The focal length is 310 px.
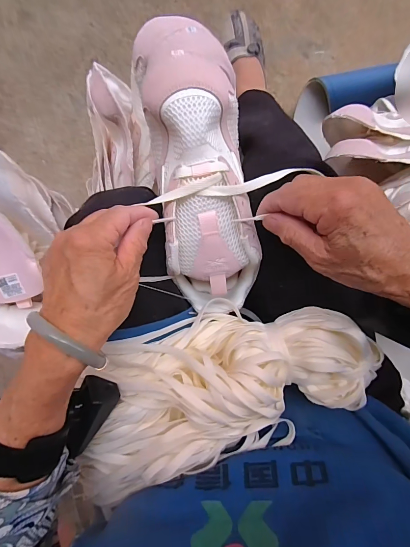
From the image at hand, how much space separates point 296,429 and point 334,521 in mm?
88

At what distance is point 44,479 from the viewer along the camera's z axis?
22.6cm

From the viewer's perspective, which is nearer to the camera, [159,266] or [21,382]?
[21,382]

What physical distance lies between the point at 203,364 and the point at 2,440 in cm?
15.4

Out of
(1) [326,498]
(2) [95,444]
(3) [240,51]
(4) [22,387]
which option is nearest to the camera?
(4) [22,387]

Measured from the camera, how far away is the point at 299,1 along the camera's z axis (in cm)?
67.9

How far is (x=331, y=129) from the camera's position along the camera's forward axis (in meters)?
0.46

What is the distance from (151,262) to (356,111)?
0.34m

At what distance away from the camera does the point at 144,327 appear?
305 millimetres

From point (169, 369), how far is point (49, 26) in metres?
0.82

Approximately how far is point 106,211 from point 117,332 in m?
0.12

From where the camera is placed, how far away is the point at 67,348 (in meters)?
0.20

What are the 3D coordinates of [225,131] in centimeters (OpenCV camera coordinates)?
(1.9, -12.8, 27.9)

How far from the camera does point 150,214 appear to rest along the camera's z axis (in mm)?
262

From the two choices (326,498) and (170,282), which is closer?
(326,498)

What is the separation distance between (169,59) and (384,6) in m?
0.74

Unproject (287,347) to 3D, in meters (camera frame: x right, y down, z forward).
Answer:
(0.076, 0.069, 0.285)

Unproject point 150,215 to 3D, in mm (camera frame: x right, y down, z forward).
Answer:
(-46, -49, 262)

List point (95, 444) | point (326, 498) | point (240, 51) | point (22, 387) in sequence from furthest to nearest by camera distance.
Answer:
point (240, 51), point (95, 444), point (326, 498), point (22, 387)

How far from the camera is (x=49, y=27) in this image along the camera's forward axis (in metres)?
0.69

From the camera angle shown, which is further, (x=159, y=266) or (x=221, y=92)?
(x=159, y=266)

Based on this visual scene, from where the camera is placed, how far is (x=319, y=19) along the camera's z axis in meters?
0.68

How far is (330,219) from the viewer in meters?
0.21
